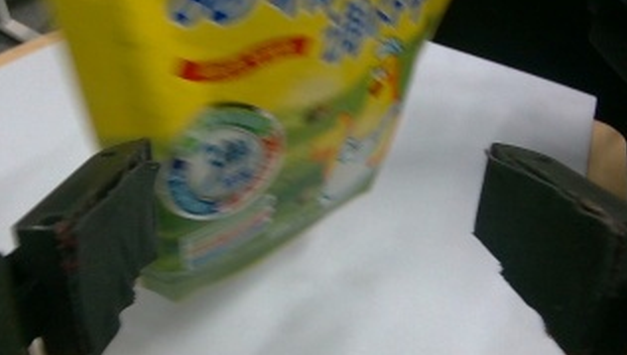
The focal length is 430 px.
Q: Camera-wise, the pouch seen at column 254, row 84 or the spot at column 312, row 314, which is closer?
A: The pouch seen at column 254, row 84
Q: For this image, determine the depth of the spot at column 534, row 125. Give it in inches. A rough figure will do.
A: 17 in
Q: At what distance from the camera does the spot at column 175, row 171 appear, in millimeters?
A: 143 mm
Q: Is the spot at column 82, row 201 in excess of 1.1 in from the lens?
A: Yes
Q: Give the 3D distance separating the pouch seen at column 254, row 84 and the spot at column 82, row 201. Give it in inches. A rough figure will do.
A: 3 in
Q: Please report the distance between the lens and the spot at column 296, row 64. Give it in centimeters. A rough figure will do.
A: 15 cm
